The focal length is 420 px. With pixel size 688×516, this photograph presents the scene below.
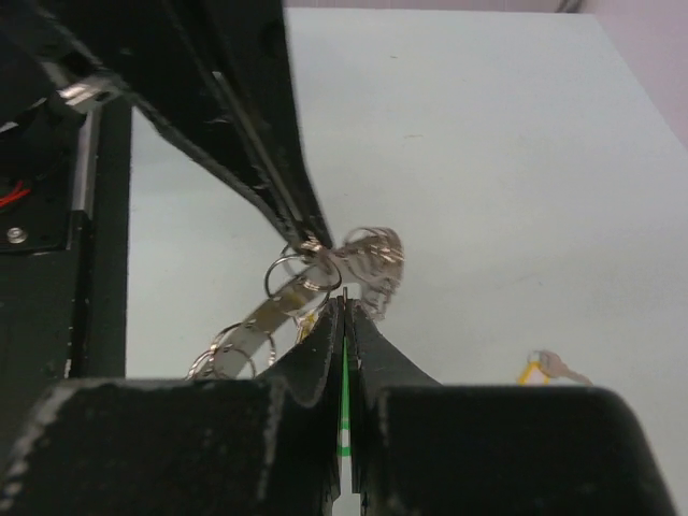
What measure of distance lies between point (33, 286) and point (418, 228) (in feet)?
1.181

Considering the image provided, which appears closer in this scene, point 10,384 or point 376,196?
point 10,384

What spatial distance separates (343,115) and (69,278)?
1.098ft

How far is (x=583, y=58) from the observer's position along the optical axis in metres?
0.629

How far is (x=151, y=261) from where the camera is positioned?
0.387m

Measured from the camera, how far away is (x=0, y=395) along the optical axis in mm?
316

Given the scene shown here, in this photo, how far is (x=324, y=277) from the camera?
15.9 centimetres

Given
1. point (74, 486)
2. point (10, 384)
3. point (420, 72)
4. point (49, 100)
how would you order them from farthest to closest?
point (420, 72) > point (49, 100) > point (10, 384) > point (74, 486)

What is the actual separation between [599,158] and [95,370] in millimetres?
607

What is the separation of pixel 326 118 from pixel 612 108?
16.17 inches

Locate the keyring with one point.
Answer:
[367, 256]

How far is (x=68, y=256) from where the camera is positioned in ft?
1.223

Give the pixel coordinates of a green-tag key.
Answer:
(344,399)

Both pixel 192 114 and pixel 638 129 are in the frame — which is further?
pixel 638 129

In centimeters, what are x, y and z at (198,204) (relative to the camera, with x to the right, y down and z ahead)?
(-15.1, -5.6, 42.0)

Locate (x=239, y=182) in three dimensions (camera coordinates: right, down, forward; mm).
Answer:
(-34, -24, 130)

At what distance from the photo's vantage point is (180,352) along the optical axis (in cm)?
35.4

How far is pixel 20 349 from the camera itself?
33.2 centimetres

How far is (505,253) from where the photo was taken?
44.7 centimetres
